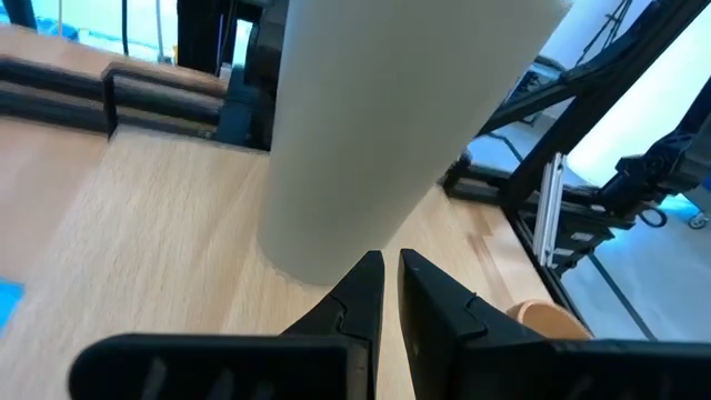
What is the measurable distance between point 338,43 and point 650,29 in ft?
1.468

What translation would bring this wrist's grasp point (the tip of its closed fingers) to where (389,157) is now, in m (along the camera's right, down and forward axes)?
(-0.001, -0.033, 0.001)

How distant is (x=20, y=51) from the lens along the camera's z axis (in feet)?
1.390

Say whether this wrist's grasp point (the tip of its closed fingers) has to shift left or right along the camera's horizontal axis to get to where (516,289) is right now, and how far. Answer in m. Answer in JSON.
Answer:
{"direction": "right", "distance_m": 0.181}

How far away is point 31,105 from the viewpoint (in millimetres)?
357

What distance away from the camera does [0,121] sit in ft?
1.129

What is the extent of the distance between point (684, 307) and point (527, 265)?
2.381 m

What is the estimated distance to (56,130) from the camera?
0.358m

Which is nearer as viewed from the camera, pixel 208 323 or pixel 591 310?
pixel 208 323

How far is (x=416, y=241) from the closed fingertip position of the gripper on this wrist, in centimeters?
9.5

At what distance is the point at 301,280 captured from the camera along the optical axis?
0.522 feet

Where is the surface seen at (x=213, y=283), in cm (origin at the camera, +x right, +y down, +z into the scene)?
(-5.9, 3.2, 14.5)

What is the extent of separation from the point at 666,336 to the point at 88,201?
2459 millimetres

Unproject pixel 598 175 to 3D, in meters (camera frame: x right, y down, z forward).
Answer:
(1.891, -0.230, 2.819)

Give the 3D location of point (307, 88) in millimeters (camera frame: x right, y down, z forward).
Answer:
(-16, -35, 109)

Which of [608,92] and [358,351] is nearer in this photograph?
[358,351]

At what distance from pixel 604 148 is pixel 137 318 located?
3313 mm

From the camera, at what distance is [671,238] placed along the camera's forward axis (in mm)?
2735

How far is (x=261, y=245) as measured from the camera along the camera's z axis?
163 mm

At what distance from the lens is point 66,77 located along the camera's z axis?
398 mm

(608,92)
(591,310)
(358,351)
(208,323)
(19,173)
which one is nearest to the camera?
(358,351)

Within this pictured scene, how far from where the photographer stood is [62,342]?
0.369ft

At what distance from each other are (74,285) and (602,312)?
7.154ft

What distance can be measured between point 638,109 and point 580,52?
0.696 meters

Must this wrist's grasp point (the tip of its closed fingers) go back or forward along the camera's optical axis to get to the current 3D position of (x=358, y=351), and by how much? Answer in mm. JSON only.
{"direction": "back", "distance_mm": 73}

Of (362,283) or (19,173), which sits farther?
(19,173)

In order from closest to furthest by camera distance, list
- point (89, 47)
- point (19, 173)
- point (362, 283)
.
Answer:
point (362, 283), point (19, 173), point (89, 47)
